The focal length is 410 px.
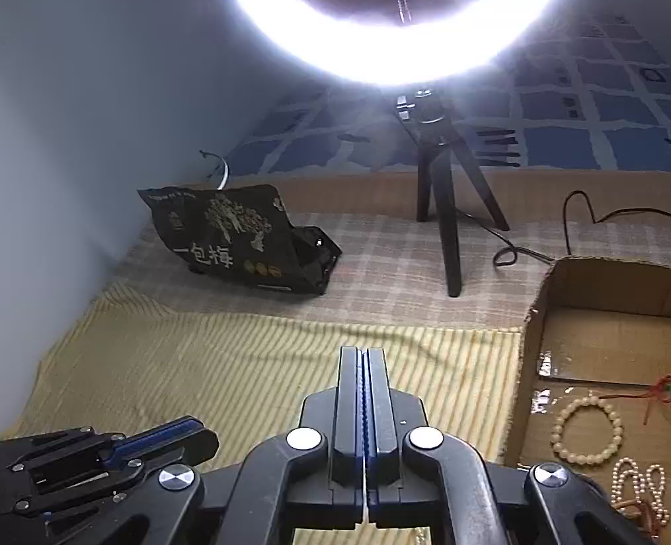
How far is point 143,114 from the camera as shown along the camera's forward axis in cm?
64.8

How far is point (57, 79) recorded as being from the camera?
0.477m

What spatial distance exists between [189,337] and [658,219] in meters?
0.589

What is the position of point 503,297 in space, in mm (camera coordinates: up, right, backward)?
(-26, 168, -386)

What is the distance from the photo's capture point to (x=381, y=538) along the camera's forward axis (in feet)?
0.873

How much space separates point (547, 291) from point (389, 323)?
0.160m

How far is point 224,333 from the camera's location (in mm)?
462

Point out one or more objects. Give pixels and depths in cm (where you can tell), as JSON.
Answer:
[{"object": "bead bracelet", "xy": [560, 431]}, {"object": "open cardboard box", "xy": [625, 282], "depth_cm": 29.6}]

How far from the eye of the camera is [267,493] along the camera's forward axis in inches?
2.72

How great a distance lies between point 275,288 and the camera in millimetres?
475

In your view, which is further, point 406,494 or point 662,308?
point 662,308

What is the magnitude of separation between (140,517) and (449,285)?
38.6cm

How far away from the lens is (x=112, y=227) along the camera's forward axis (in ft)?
2.056

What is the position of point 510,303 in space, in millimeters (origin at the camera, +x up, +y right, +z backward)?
(-32, 173, -378)

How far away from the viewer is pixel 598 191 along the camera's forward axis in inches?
17.14

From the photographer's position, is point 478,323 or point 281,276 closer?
point 478,323

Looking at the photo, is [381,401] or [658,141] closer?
[381,401]

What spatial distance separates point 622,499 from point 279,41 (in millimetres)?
454
